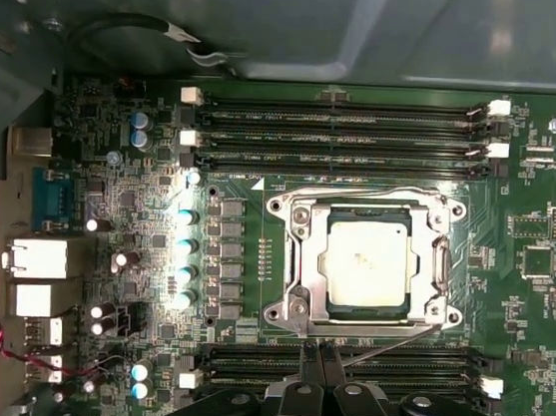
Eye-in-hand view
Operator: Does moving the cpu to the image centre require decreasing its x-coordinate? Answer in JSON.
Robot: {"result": "yes"}
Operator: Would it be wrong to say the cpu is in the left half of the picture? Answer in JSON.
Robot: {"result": "yes"}
